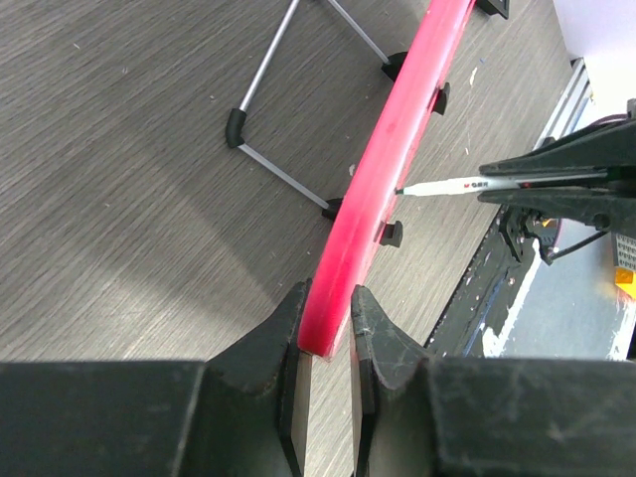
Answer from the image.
viewer distance to the surface at column 121, row 136: 248 mm.
3D distance between the surface at column 340, row 274 and the surface at column 121, row 136: 196 mm.
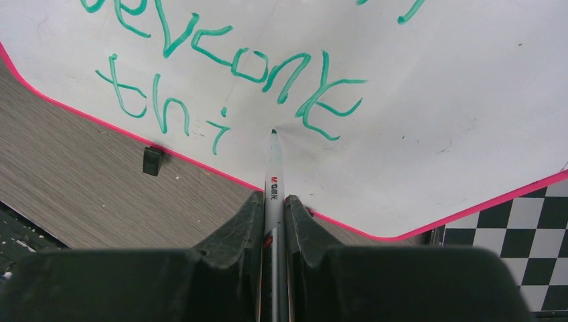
viewer distance to the surface at column 175, row 168: 282 mm.
3D distance between the surface at column 298, row 241 and the surface at column 271, row 214: 46 mm.
